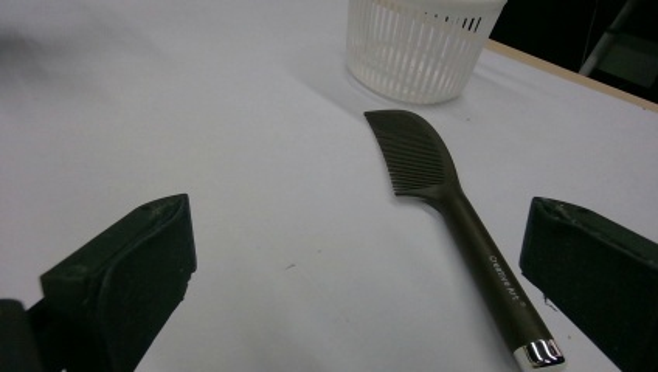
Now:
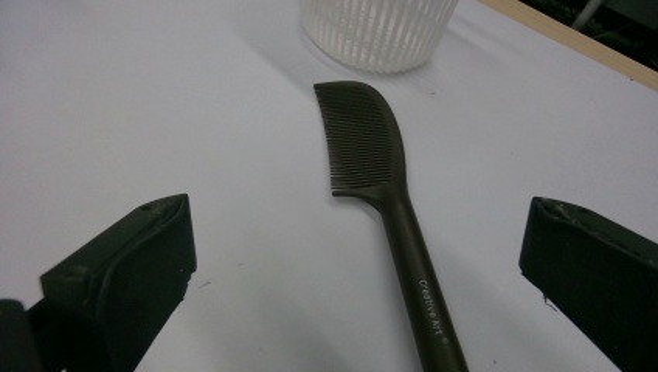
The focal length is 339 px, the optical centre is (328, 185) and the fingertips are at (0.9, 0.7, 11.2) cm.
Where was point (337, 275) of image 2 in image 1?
[408, 259]
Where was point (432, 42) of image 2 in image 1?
[462, 81]
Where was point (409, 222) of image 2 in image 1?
[469, 213]
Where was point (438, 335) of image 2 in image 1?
[516, 300]
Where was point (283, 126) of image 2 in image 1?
[342, 143]
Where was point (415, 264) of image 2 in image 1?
[480, 245]
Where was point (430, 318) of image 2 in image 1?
[505, 286]
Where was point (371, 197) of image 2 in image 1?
[430, 196]
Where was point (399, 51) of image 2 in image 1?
[435, 88]
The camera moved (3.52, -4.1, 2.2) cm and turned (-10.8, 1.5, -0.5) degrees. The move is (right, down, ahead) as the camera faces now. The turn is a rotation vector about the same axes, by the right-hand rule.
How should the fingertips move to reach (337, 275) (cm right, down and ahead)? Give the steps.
Same point in image 1: (408, 259)
Lens distortion: small
With the camera's turn undone = (408, 259) rotated by (10.8, -1.5, 0.5) degrees = (397, 194)
Shift in y = 194 - 275 = -81 px
Pixels from centre = 194 - 185 = 9 px
Depth = (focal length * move down - pixels from centre * move ahead) / shift = (339 * (-4.1) - 9 * 2.2) / (-81) = (-1389.9 - 19.8) / (-81) = -1409.7 / (-81) = 17.4 cm
Right of the camera = (x - centre x) * depth / focal length = (337 - 328) * 17.4 / 339 = 0.5 cm
Down from the camera = (y - centre y) * depth / focal length = (275 - 185) * 17.4 / 339 = 4.6 cm
From the fingertips = (right, down, depth) - fingertips = (0.5, 4.6, 17.4) - (0.9, 0.7, 11.2) = (-0.4, 3.9, 6.2) cm
Would closing now pinch that exact spot? no
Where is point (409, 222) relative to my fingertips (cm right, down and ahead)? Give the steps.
Same point in image 1: (469, 213)
Lens distortion: small
With the camera's turn undone = (469, 213) rotated by (10.8, -1.5, 0.5) degrees = (459, 150)
Shift in y = 150 - 222 = -72 px
Pixels from centre = 150 - 185 = -35 px
Depth = (focal length * move down - pixels from centre * move ahead) / shift = (339 * (-4.1) - (-35) * 2.2) / (-72) = (-1389.9 - (-77)) / (-72) = -1312.9 / (-72) = 18.2 cm
Right of the camera = (x - centre x) * depth / focal length = (409 - 328) * 18.2 / 339 = 4.3 cm
Down from the camera = (y - centre y) * depth / focal length = (222 - 185) * 18.2 / 339 = 2.0 cm
From the fingertips = (right, down, depth) - fingertips = (4.3, 2.0, 18.2) - (0.9, 0.7, 11.2) = (3.4, 1.3, 7.0) cm
Would closing now pinch that exact spot? no
